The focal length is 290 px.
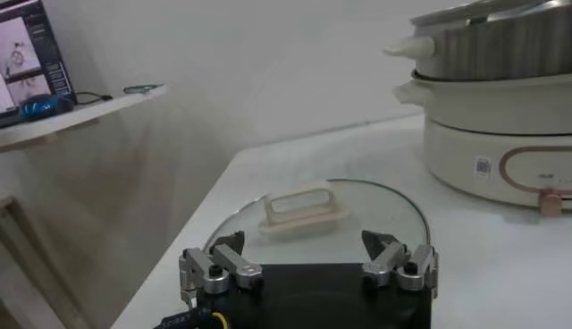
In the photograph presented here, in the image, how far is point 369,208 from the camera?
39.5 cm

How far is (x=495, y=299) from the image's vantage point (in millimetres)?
239

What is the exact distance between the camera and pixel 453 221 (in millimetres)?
334

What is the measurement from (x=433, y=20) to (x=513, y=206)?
0.23 m

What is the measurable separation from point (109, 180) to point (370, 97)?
0.80 meters

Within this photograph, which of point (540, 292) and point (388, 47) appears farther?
point (388, 47)

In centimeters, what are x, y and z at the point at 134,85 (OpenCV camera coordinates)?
(-40.6, -21.5, 76.8)

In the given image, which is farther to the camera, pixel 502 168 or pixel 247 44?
pixel 247 44

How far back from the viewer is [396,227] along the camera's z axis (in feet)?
1.13

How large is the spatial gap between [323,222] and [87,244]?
99.1cm

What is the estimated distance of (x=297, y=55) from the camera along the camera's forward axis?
0.70m

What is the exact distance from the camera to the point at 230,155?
0.82m

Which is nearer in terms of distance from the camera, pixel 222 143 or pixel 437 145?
pixel 437 145

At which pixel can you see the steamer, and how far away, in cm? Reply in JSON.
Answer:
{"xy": [500, 107], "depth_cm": 29.5}

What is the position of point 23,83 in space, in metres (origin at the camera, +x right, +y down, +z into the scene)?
(-0.637, -0.201, 0.699)

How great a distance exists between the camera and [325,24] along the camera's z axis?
66.4 centimetres

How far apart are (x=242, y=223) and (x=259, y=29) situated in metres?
0.47

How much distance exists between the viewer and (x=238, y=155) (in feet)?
2.48
